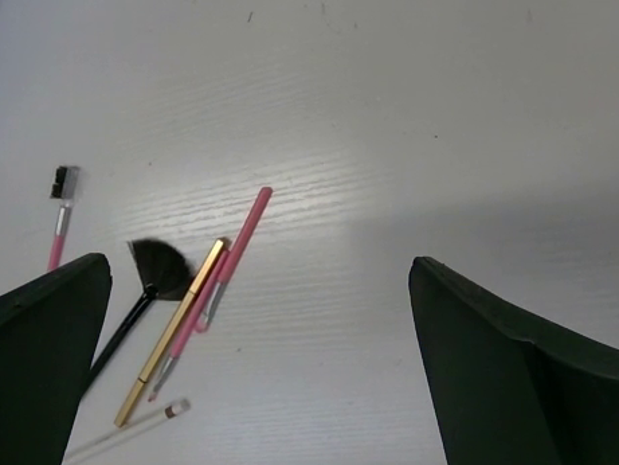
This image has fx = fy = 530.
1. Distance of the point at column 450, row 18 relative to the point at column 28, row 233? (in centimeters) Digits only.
32.0
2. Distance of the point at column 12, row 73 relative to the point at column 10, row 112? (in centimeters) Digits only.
2.9
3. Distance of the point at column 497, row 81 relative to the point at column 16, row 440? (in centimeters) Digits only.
27.5
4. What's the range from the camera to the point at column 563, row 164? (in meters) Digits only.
0.284
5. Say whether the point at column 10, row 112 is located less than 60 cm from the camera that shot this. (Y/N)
Y
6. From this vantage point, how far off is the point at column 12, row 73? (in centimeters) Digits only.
36.6
